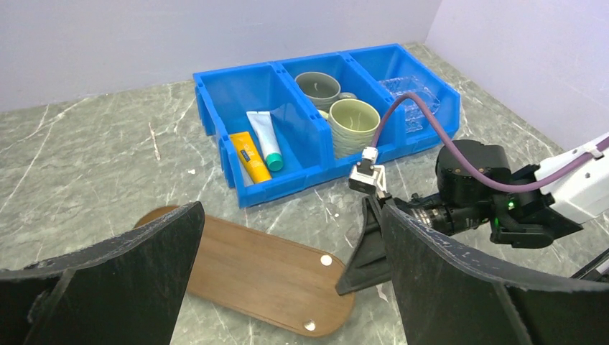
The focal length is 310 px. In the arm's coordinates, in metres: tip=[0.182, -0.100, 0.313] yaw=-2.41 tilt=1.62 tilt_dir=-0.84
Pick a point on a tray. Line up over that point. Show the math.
Tray: at (244, 269)
Where the gripper would land: below the image
Offset right in the image ≈ -0.037 m
Offset up in the image ≈ 0.088 m
Image right, in the arm's axes = (cos(yaw), sin(yaw)) = (cos(-2.41), sin(-2.41)) = (-0.744, -0.668)
Image up, in the arm's axes = (-sin(yaw), cos(yaw)) = (0.668, -0.744)
Move = offset right * image right + offset up * image up = -0.037 * (-0.744, -0.668) + 0.088 * (0.668, -0.744) = (0.086, -0.041) m
New position = tip + move = (0.182, -0.100) + (0.086, -0.041) = (0.268, -0.141) m
Length of the move = sqrt(0.086^2 + (-0.041)^2) = 0.095 m
Lined up to begin with (within 0.02 m)? 0.095 >= 0.02, so no
